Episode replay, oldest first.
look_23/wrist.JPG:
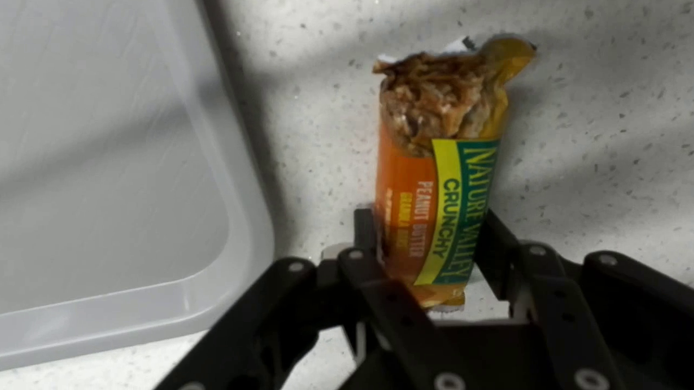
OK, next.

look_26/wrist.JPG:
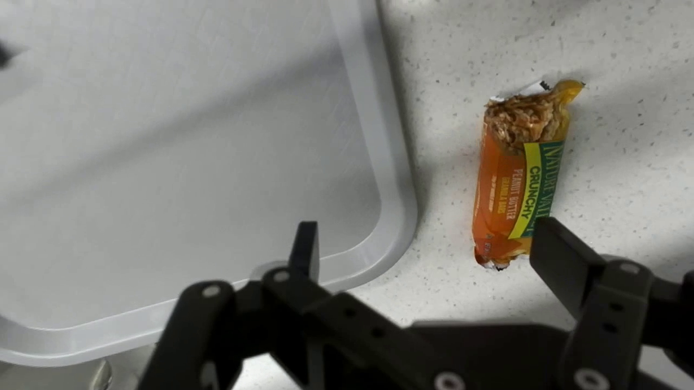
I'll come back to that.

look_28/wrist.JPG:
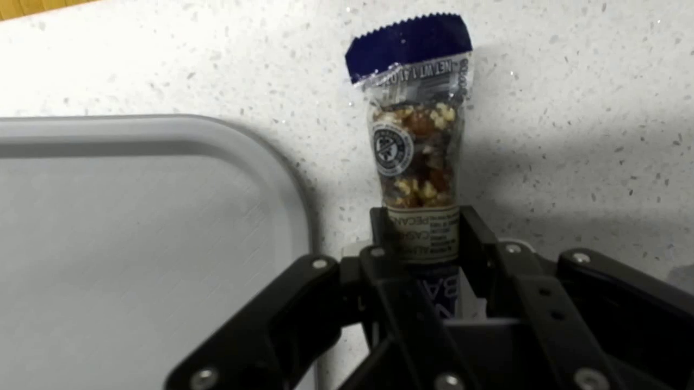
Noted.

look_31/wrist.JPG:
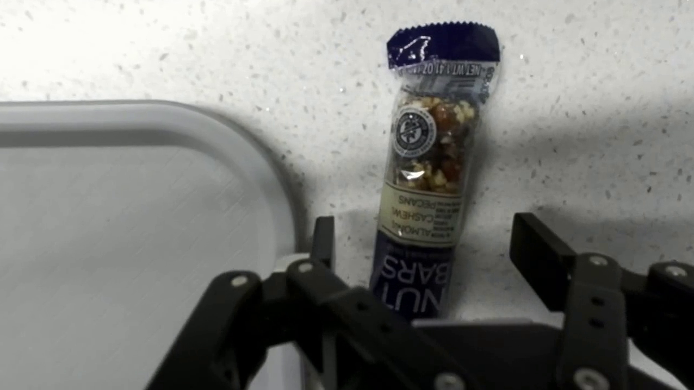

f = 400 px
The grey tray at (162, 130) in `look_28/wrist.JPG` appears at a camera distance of 0.178 metres.
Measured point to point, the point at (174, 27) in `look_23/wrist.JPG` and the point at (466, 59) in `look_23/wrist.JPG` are 0.087 metres apart.
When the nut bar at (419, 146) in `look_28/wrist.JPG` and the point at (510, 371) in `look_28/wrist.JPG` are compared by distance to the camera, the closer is the point at (510, 371) in `look_28/wrist.JPG`.
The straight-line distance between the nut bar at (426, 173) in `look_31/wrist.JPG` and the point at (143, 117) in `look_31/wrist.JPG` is 0.115 metres.
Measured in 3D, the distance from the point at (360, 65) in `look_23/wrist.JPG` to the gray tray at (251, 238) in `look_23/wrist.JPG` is 0.077 metres.
